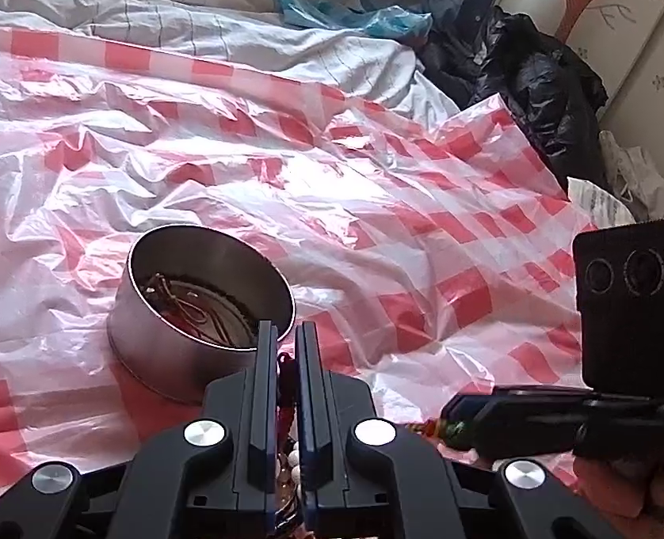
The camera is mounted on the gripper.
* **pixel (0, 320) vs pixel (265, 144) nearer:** pixel (0, 320)
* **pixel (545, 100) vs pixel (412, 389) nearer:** pixel (412, 389)
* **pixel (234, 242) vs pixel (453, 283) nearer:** pixel (234, 242)
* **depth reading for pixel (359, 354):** 35.8 cm
